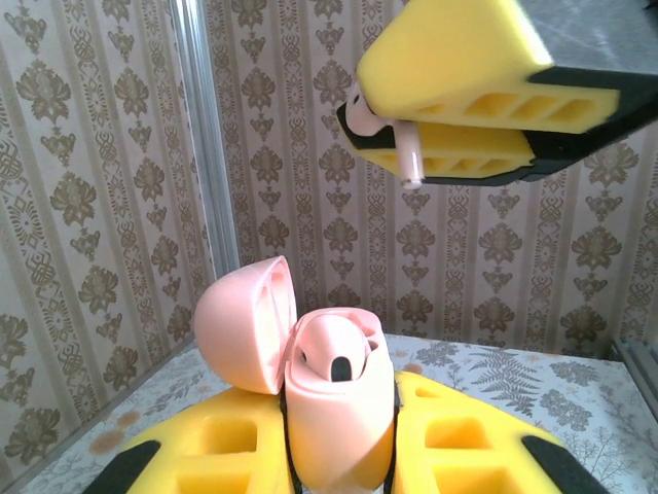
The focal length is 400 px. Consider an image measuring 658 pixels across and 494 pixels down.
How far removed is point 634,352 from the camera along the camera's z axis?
0.619 metres

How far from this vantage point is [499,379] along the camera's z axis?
0.583 m

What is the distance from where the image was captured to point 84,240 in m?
0.557

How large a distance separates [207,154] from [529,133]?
722 mm

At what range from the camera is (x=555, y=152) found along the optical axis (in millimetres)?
131

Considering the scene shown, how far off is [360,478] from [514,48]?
0.088 metres

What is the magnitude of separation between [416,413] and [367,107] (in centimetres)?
7.4

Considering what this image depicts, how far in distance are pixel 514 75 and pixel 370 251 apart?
2.202 feet

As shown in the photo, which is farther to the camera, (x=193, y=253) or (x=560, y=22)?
(x=193, y=253)

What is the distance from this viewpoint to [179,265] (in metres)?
0.747

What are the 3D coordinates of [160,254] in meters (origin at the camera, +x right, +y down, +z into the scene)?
(-0.300, 0.012, 0.699)

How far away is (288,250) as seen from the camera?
812 mm

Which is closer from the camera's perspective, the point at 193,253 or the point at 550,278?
the point at 550,278

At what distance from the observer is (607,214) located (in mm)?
599

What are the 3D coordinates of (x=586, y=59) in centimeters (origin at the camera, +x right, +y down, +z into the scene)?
(5.3, -3.9, 8.3)

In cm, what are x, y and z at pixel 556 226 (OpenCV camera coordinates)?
(35.4, -3.3, 62.9)

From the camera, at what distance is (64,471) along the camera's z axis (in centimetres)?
47.3

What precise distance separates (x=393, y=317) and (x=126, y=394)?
1.570ft

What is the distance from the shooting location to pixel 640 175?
22.40 inches

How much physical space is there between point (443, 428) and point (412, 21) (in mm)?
86

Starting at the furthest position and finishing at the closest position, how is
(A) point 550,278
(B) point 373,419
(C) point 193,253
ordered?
(C) point 193,253
(A) point 550,278
(B) point 373,419

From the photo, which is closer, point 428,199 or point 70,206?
point 70,206

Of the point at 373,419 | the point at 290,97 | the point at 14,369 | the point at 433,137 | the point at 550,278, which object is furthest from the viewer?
the point at 290,97
